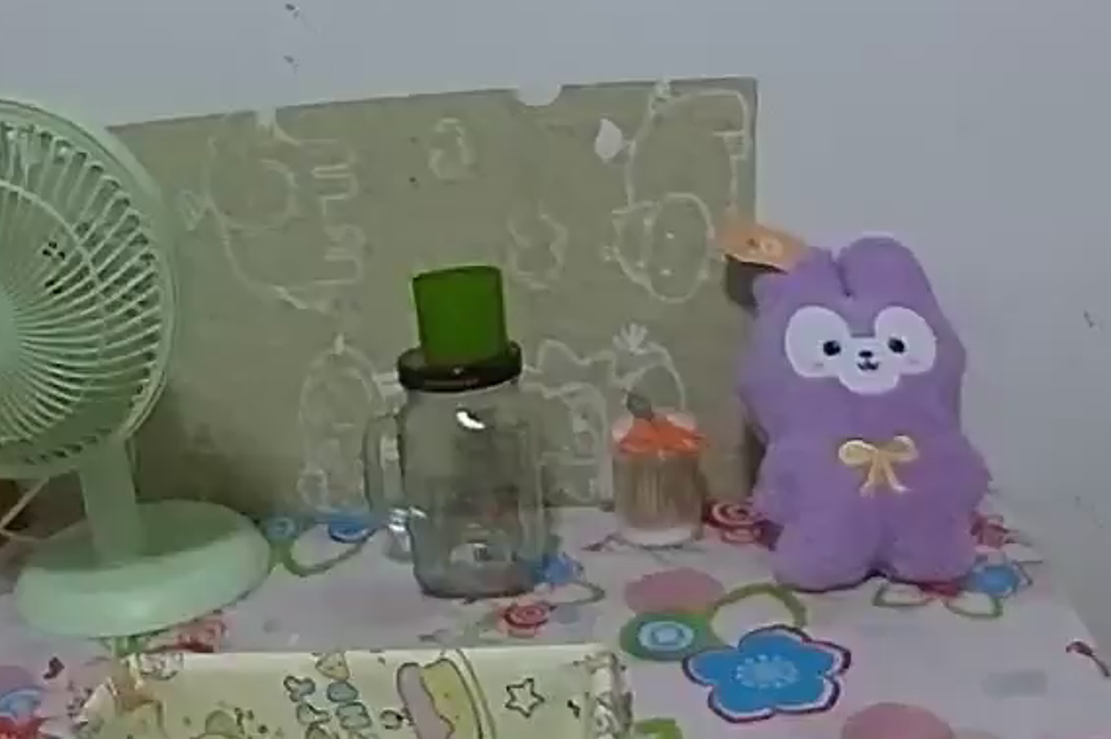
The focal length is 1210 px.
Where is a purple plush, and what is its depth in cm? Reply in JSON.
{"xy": [867, 479], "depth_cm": 67.4}
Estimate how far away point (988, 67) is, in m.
0.74
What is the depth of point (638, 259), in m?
0.79
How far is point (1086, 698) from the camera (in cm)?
55.1
